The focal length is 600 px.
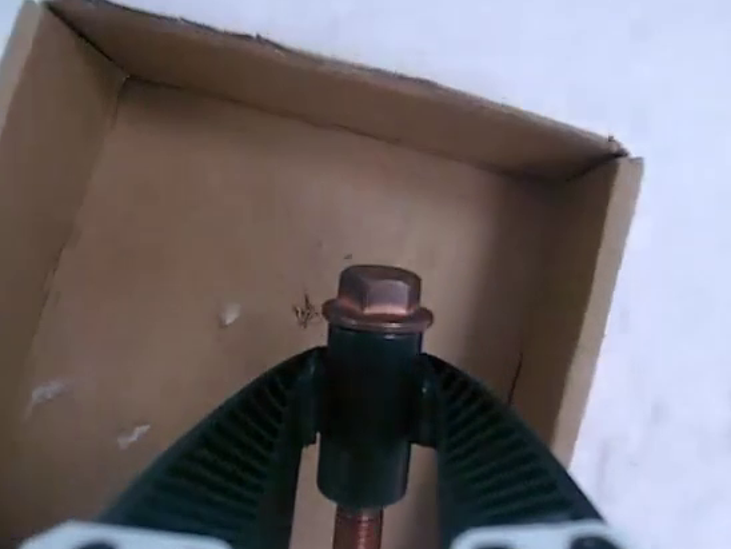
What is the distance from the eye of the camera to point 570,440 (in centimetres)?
15.0

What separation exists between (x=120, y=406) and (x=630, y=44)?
0.19m

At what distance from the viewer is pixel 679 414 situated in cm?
17.7

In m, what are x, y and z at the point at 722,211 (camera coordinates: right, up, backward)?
(0.108, 0.019, -0.179)

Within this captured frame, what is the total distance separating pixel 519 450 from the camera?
0.312 ft

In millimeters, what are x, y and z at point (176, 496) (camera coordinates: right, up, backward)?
(-27, -31, -86)

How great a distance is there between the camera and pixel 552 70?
18.3 centimetres

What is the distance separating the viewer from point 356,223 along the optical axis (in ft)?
0.60

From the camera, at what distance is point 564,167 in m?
0.17

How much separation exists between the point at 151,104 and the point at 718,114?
0.17 meters

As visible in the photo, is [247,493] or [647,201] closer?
[247,493]

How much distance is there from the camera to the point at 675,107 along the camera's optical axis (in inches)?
7.11

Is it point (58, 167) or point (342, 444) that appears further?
point (58, 167)

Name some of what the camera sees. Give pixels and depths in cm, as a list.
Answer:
- black sleeve (367, 390): 11.7 cm
- copper-coloured bolt (376, 299): 11.6 cm

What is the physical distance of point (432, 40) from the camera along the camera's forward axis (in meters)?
0.18

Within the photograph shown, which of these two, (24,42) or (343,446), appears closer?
(343,446)

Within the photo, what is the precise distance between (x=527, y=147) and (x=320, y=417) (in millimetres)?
90

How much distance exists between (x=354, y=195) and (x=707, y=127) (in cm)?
10.9
